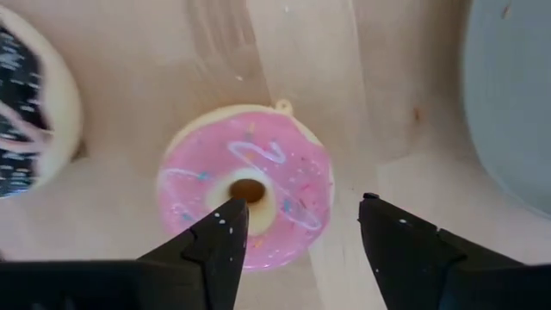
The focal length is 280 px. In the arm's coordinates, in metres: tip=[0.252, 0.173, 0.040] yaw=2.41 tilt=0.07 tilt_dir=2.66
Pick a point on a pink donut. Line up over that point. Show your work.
Pink donut: pixel (245, 186)
Where the gripper would land: (298, 185)
Gap right in the image ≈ -0.023 m
Gap up in the image ≈ -0.002 m
Image right, in the arm's axes = (cos(yaw), sin(yaw)) = (cos(2.41), sin(2.41)) = (-0.744, 0.668)
Image up, in the arm's axes = (-sin(yaw), cos(yaw)) = (-0.668, -0.744)
Move = gap right × image right + gap up × image up = -0.023 × (-0.744, 0.668) + (-0.002) × (-0.668, -0.744) = (0.018, -0.014) m
Target = tip + move = (0.252, 0.173) + (0.018, -0.014) = (0.270, 0.159) m
Distance to move = √(0.018² + (-0.014)²) = 0.023 m
Already lined up (within 0.02 m)? 0.023 ≥ 0.02, so no
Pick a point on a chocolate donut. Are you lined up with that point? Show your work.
Chocolate donut: pixel (25, 112)
Where the gripper would land: (298, 185)
Gap right in the image ≈ -0.108 m
Gap up in the image ≈ 0.033 m
Image right, in the arm's axes = (cos(yaw), sin(yaw)) = (cos(2.41), sin(2.41)) = (-0.744, 0.668)
Image up, in the arm's axes = (-sin(yaw), cos(yaw)) = (-0.668, -0.744)
Move = gap right × image right + gap up × image up = -0.108 × (-0.744, 0.668) + 0.033 × (-0.668, -0.744) = (0.058, -0.097) m
Target = tip + move = (0.252, 0.173) + (0.058, -0.097) = (0.310, 0.076) m
Distance to move = √(0.058² + (-0.097)²) = 0.113 m
Lined up (within 0.02 m)? 0.113 ≥ 0.02, so no
